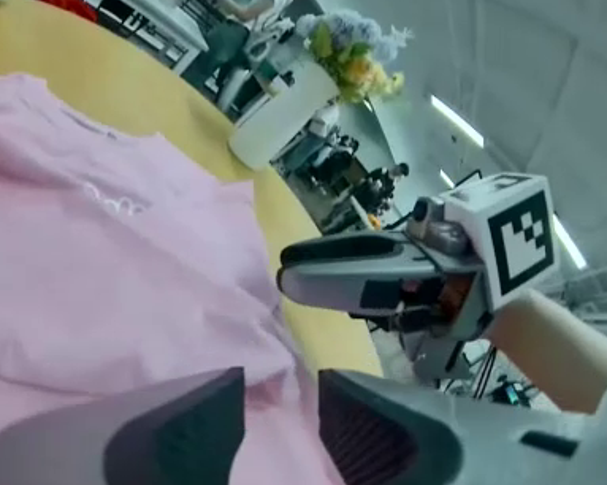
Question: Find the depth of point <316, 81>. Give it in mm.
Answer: It's roughly 393mm from the lens.

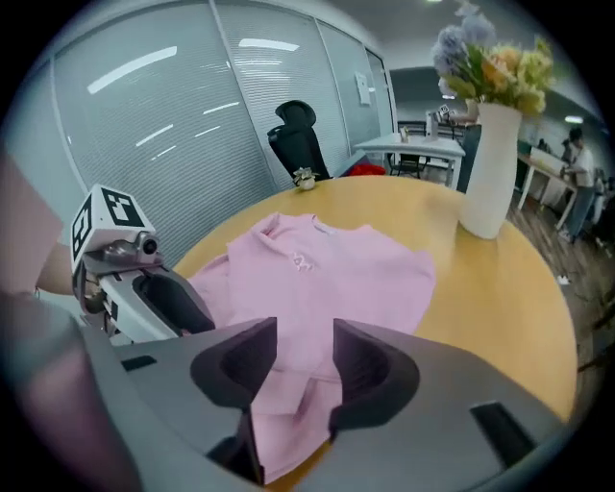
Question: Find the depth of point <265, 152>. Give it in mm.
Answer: It's roughly 918mm from the lens.

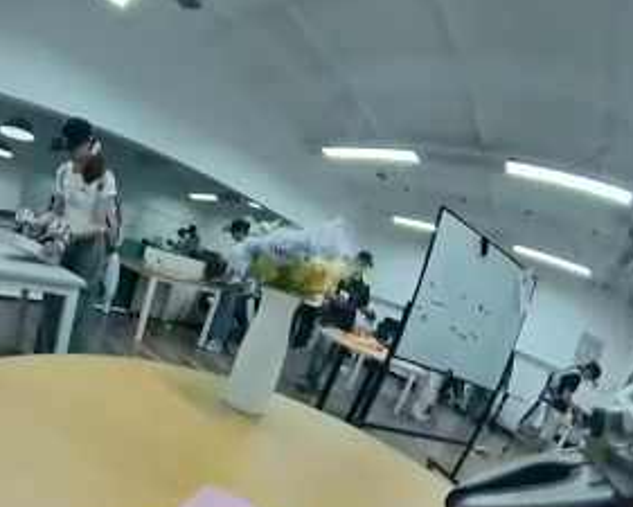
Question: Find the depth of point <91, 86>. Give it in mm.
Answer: It's roughly 3098mm from the lens.

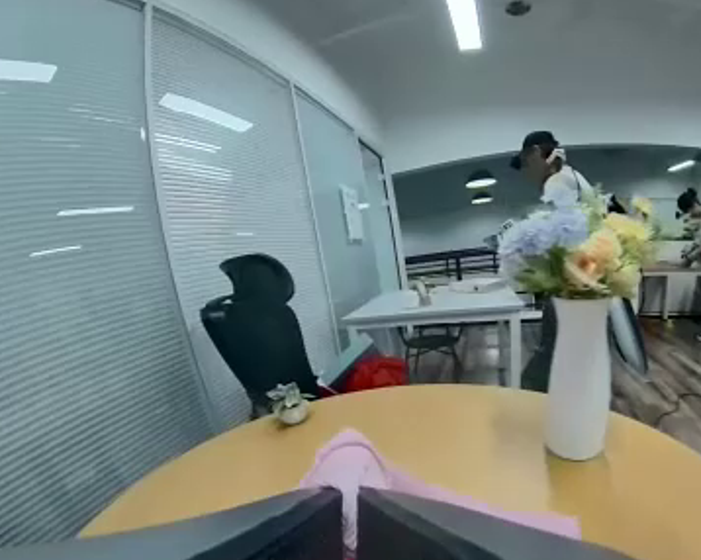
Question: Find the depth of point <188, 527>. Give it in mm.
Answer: It's roughly 56mm from the lens.

